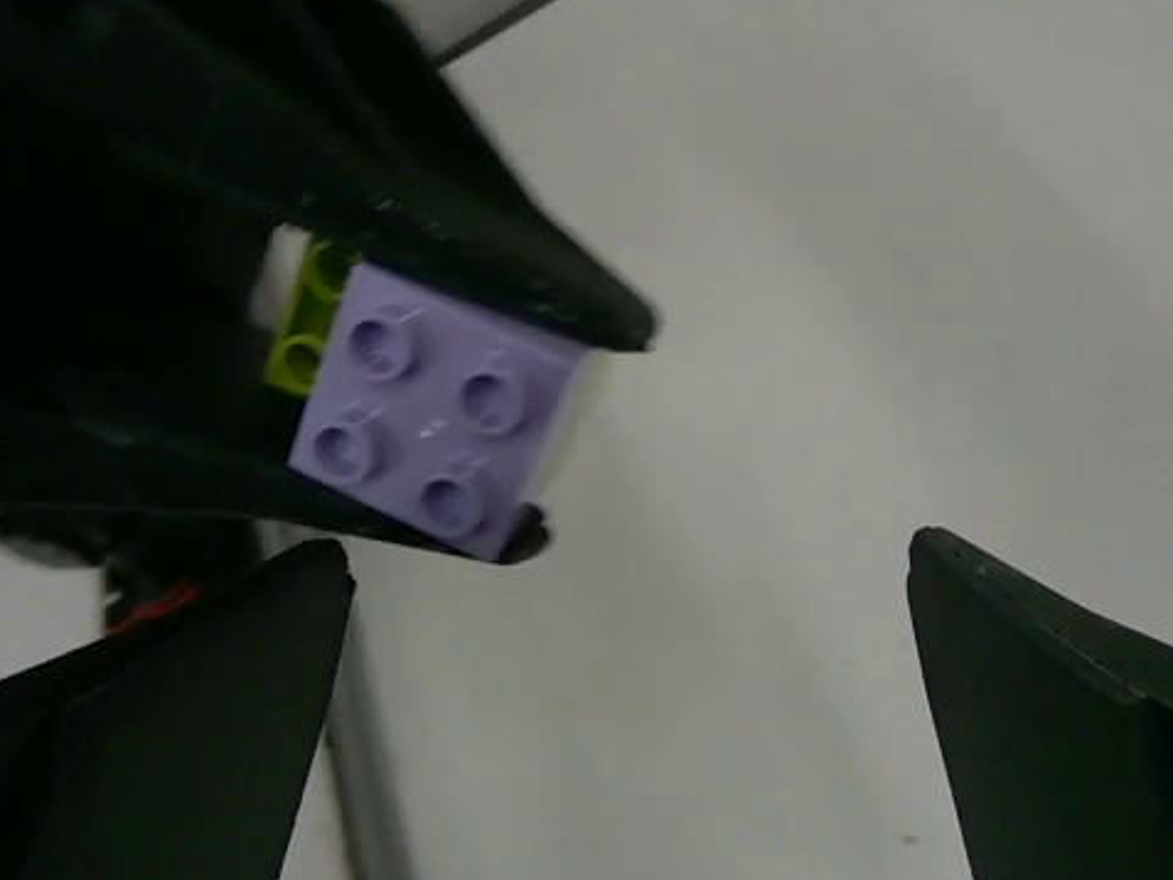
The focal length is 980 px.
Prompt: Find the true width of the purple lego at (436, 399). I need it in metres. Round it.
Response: 0.03 metres

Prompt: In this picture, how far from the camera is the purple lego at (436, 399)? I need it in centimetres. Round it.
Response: Estimated at 13 centimetres.

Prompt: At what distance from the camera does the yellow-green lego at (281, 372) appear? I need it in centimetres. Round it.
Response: 15 centimetres or so.

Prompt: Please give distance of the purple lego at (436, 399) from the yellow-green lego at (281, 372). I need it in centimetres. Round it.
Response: Close to 4 centimetres.

